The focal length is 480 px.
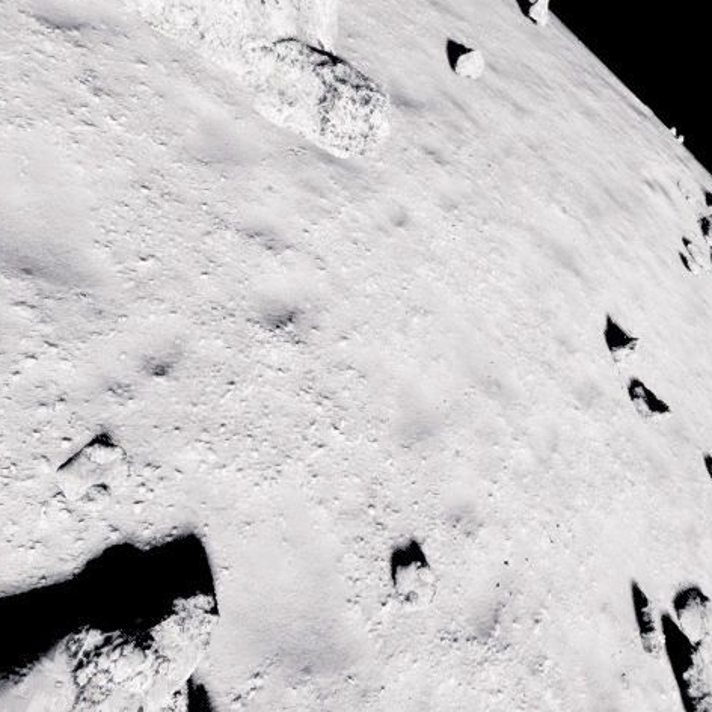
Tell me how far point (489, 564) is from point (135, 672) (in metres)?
4.10

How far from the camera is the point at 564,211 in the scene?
10632mm

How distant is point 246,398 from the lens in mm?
4785

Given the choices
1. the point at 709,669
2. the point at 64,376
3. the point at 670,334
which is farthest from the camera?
the point at 670,334

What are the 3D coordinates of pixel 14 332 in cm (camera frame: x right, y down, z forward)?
(-274, -20, 379)

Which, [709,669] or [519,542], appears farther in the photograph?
[709,669]

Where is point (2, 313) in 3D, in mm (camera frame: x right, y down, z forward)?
(-2842, -355, 3785)

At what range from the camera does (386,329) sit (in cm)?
630

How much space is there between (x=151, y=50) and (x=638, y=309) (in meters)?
10.9

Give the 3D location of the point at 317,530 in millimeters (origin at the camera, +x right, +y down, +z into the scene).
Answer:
(-379, 1664, 4765)

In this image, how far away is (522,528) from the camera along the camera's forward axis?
6544 mm

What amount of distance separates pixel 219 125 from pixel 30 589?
5216 millimetres

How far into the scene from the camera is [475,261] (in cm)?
802

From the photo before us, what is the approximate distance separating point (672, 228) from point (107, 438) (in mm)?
16373

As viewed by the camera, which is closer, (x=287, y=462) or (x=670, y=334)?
(x=287, y=462)

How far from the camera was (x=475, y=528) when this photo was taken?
238 inches

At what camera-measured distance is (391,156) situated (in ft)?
25.5

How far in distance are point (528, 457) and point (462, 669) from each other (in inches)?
115

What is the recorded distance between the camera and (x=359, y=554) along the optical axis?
195 inches

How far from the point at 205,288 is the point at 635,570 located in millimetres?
7573

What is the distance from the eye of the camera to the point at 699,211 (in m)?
17.1

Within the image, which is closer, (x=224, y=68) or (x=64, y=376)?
(x=64, y=376)

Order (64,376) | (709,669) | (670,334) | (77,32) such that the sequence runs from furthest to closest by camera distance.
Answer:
(670,334)
(709,669)
(77,32)
(64,376)
